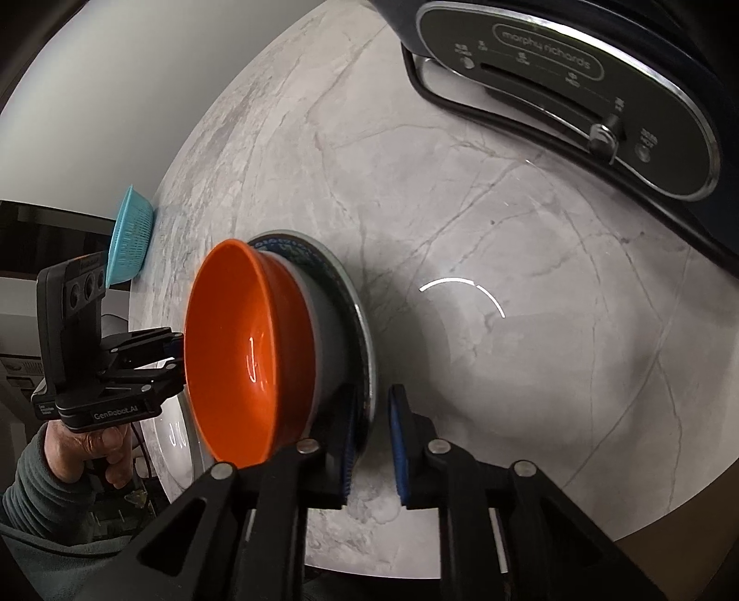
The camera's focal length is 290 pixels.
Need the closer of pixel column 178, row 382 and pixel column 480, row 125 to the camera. Pixel column 480, row 125
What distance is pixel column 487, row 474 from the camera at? 67mm
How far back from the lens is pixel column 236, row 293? 143mm
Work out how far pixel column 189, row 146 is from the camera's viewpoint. 426mm
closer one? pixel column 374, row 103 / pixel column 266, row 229 Pixel column 374, row 103
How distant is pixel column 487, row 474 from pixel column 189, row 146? 678mm
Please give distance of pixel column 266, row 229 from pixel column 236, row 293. 101mm
